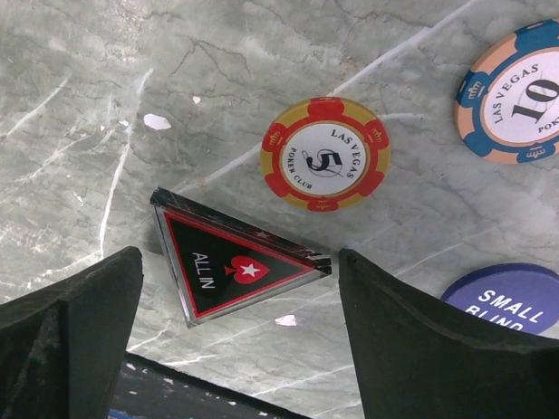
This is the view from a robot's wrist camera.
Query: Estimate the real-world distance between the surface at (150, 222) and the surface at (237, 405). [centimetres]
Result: 14.3 centimetres
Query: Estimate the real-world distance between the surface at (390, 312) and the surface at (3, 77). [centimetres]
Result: 12.7 centimetres
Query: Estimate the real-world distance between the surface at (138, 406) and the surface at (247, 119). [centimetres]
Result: 20.8 centimetres
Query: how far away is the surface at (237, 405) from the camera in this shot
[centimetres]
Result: 23.2 centimetres
